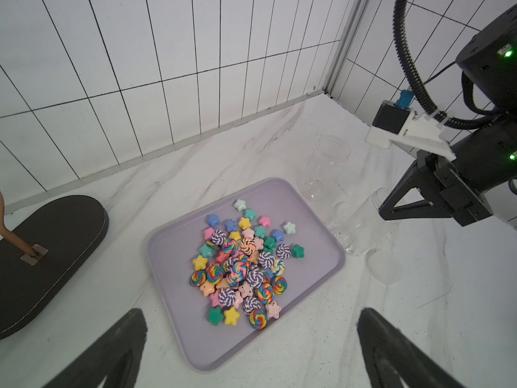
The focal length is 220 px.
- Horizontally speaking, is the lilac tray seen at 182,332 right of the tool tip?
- Nope
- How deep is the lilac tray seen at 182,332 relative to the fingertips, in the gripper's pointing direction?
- 12.5 centimetres
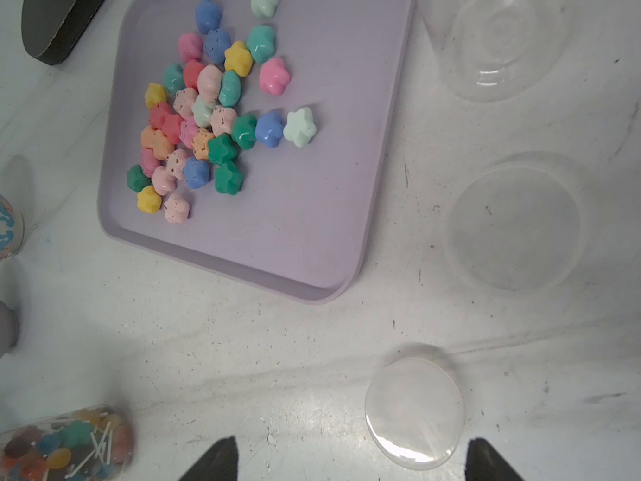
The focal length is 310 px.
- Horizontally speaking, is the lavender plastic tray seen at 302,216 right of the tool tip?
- Nope
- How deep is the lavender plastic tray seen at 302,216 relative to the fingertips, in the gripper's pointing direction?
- 15.5 centimetres
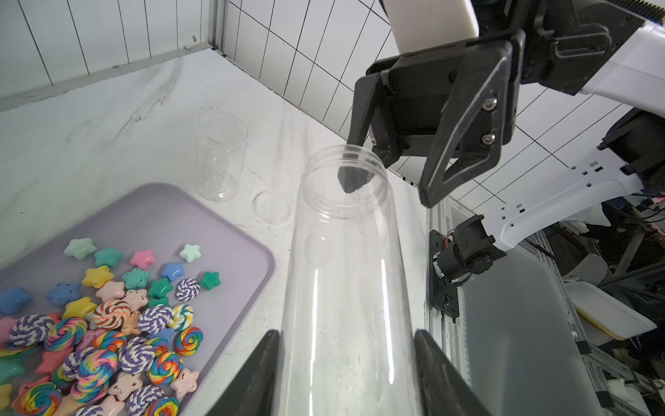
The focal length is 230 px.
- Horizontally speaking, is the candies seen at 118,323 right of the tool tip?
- Nope
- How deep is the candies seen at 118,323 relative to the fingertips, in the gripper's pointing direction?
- 9.7 centimetres
